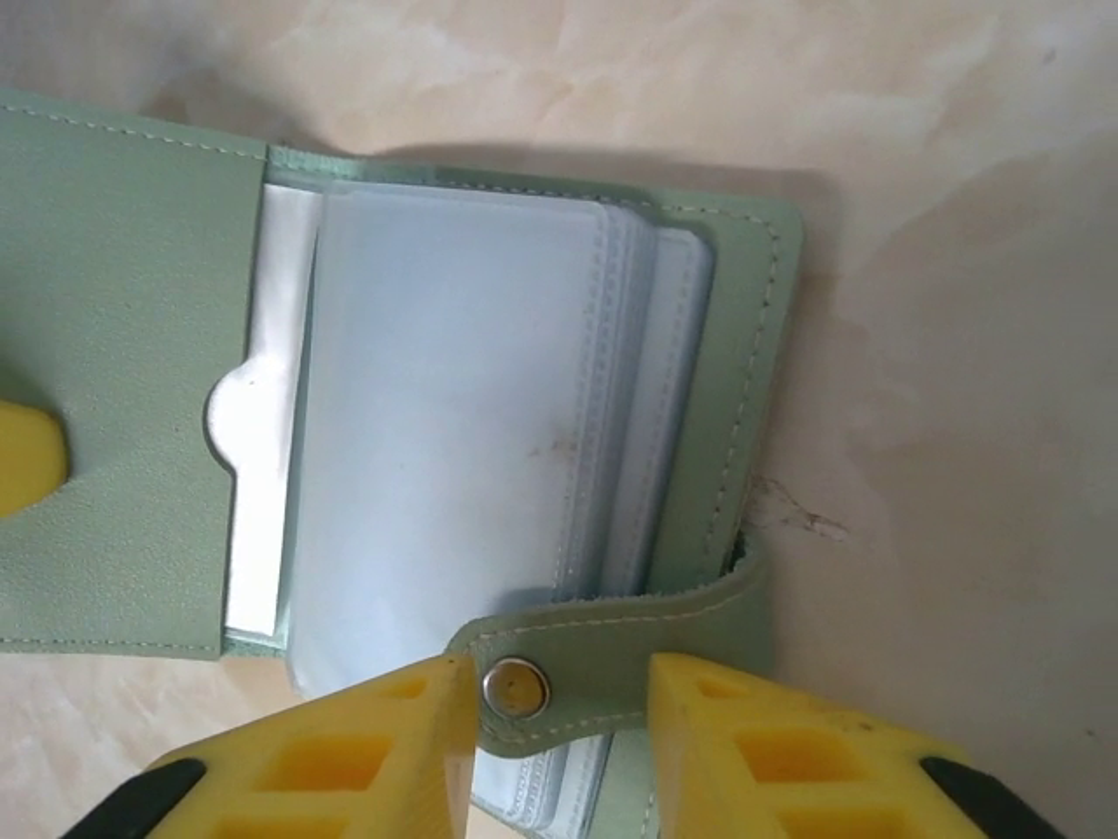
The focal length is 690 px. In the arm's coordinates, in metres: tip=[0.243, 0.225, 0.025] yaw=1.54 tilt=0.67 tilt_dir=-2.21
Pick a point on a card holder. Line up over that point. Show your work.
Card holder: at (124, 350)
Spot straight below the gripper: (563, 686)
Offset right in the image ≈ -0.089 m
Offset up in the image ≈ 0.046 m
Image right, in the arm's axes = (cos(yaw), sin(yaw)) = (cos(1.54), sin(1.54)) = (0.031, 1.000)
Image up, in the arm's axes = (-sin(yaw), cos(yaw)) = (-1.000, 0.031)
Move = offset right * image right + offset up * image up = -0.089 * (0.031, 1.000) + 0.046 * (-1.000, 0.031) = (-0.049, -0.088) m
Goal = tip + move = (0.243, 0.225) + (-0.049, -0.088) = (0.194, 0.137) m
Distance to move = sqrt((-0.049)^2 + (-0.088)^2) = 0.101 m
Lined up before moving (within 0.02 m)? 0.101 >= 0.02, so no
